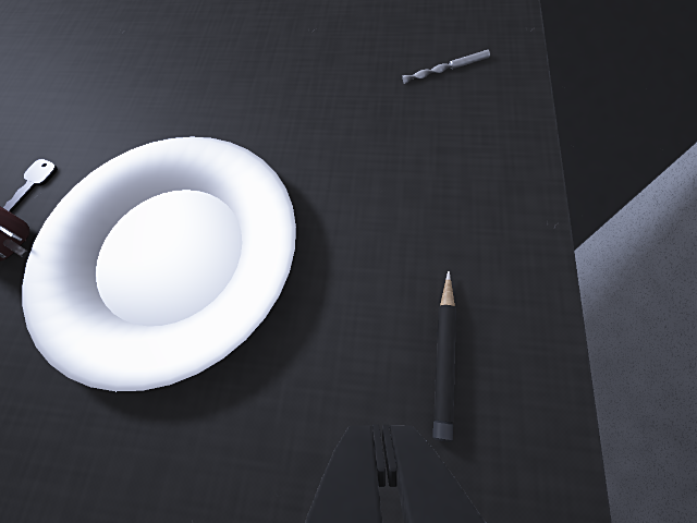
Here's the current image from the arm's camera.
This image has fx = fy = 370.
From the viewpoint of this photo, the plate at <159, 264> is 220mm away.
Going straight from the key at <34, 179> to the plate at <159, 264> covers 128mm.
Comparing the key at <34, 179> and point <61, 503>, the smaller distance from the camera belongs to point <61, 503>.
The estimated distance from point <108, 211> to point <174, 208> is 42mm.
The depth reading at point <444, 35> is 285mm.
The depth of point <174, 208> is 236mm.
